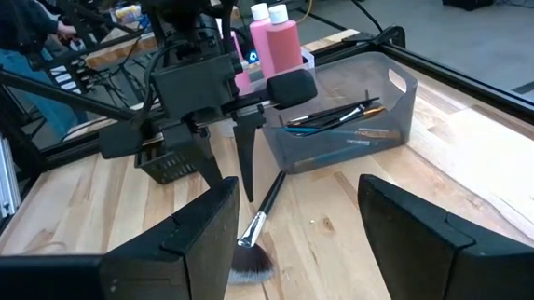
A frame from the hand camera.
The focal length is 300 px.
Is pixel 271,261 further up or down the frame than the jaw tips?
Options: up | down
down
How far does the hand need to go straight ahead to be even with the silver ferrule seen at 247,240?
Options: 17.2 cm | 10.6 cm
17.2 cm
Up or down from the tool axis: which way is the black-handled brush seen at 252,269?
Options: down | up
down
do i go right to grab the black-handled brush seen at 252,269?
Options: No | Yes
No
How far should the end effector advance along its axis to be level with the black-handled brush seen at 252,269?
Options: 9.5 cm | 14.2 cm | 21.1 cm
14.2 cm
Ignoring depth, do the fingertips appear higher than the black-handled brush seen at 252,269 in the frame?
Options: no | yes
yes
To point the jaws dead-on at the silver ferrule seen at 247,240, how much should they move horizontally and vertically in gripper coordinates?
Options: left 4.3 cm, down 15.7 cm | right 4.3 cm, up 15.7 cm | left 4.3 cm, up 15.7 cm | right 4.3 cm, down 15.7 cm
left 4.3 cm, down 15.7 cm
